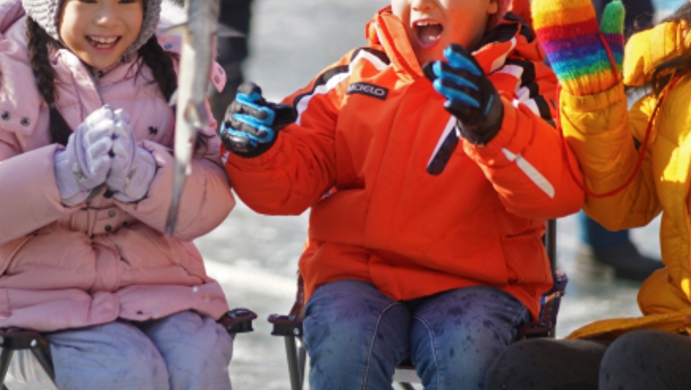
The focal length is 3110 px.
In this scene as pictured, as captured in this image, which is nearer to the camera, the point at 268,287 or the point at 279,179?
the point at 279,179

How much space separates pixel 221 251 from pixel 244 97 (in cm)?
515

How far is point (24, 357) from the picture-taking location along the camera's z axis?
19.3 feet

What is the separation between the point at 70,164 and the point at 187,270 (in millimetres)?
546

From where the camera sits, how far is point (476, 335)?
588 centimetres

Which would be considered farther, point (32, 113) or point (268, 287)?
point (268, 287)

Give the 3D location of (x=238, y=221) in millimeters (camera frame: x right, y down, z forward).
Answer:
(-400, 98, 11611)

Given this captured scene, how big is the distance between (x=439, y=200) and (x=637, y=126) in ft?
1.41

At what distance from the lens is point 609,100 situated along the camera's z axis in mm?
5732

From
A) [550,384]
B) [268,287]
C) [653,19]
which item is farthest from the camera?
[268,287]

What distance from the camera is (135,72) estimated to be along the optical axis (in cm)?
632

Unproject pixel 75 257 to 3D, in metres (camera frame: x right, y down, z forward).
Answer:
(-0.53, 0.12, 6.03)

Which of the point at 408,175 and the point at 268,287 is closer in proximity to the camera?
the point at 408,175

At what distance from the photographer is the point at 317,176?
20.6ft

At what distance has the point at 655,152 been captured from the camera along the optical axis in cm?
590

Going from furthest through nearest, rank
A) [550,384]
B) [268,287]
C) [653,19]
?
1. [268,287]
2. [653,19]
3. [550,384]

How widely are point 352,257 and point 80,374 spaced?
82cm

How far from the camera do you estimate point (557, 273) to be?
678 cm

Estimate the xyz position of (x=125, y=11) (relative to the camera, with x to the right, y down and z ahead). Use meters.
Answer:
(-0.43, -0.36, 6.12)

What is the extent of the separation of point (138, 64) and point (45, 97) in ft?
0.90

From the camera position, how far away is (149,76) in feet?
20.8

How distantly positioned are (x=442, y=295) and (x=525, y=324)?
0.18m

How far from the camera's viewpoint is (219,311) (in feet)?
20.4
